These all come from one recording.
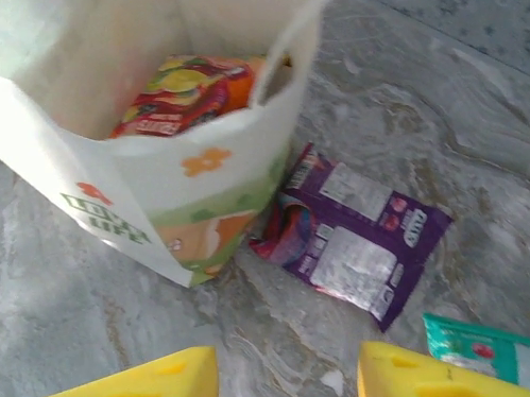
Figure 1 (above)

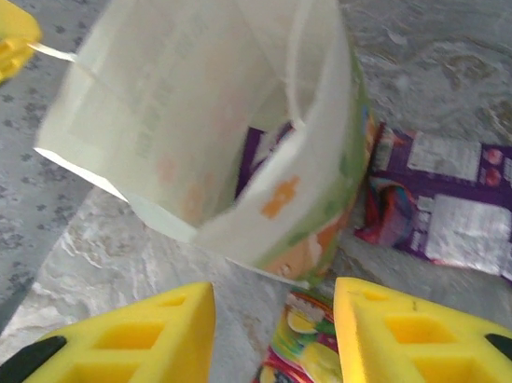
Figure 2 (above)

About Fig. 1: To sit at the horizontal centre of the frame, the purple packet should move left.
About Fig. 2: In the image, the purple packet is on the right.
